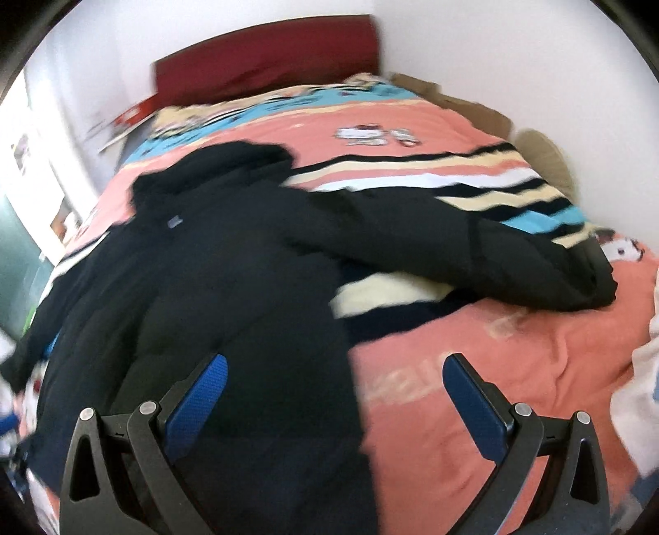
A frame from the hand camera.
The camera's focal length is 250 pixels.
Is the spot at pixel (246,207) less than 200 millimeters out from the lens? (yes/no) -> no
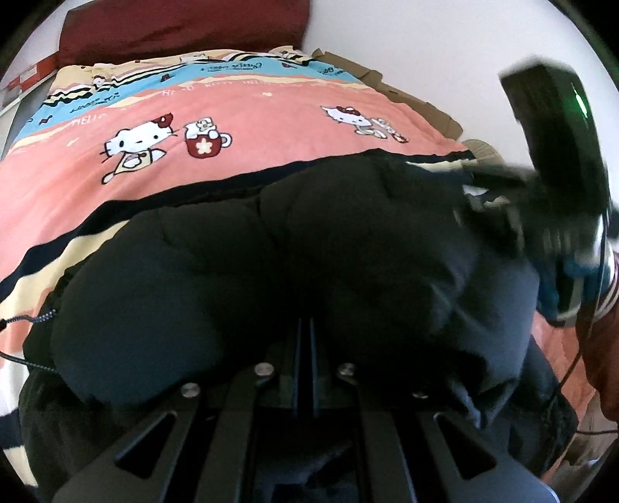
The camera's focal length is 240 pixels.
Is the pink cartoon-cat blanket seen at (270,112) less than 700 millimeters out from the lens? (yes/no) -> yes
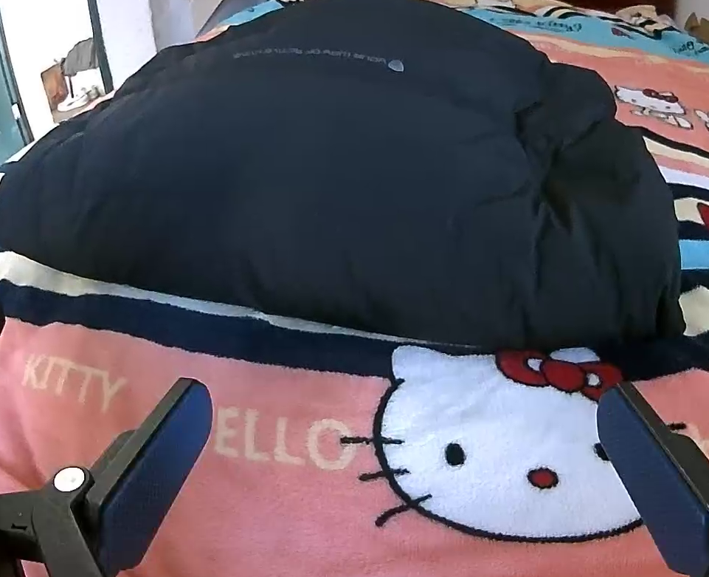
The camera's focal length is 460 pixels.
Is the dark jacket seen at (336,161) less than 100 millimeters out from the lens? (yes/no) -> no
